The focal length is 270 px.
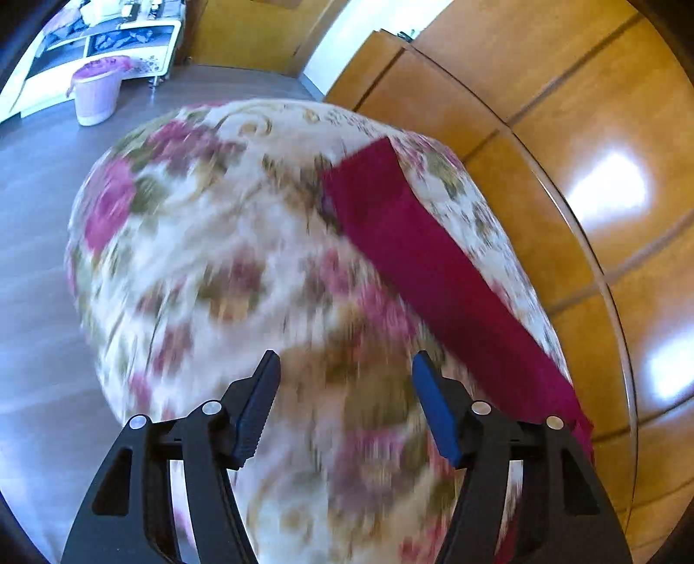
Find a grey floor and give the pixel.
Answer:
(44, 216)

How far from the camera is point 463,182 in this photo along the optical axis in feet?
1.201

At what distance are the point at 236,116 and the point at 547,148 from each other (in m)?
0.569

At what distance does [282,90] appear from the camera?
52.85 inches

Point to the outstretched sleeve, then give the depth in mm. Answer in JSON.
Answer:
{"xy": [433, 269], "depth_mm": 214}

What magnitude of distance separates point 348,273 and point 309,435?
10.1 centimetres

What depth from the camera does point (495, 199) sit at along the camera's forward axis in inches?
19.92

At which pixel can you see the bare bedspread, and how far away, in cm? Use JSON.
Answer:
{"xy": [216, 260], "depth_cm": 12.6}

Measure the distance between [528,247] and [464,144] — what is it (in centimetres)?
27.6

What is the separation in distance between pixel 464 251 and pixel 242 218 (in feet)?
0.786

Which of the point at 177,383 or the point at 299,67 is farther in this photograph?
the point at 299,67

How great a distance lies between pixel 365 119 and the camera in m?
0.238

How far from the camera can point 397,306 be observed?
189mm

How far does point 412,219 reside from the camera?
0.228 meters

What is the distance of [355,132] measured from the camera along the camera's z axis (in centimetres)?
22.0

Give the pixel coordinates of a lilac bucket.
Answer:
[93, 93]

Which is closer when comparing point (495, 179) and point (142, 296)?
point (142, 296)

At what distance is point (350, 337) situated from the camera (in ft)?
0.501

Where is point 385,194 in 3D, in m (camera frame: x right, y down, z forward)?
(0.033, -0.083, 0.223)

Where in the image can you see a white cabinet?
[108,39]

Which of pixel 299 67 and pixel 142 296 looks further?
pixel 299 67

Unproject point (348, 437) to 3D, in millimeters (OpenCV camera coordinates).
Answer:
(1, 77, 123)
